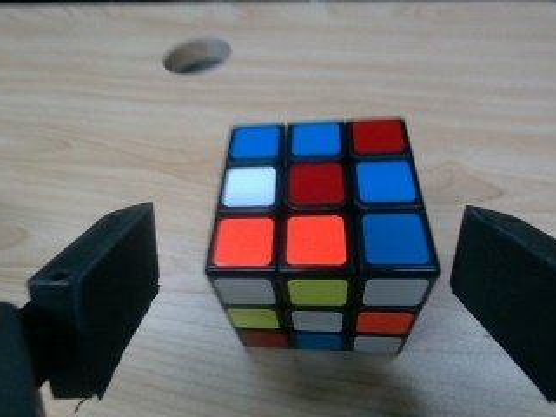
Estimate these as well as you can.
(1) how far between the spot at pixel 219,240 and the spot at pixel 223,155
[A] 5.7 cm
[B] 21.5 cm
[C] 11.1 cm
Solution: C
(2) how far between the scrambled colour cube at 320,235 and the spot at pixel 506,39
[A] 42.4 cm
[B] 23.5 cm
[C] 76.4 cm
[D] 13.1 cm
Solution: B
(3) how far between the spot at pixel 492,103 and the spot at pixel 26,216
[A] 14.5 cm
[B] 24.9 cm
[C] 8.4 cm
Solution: B
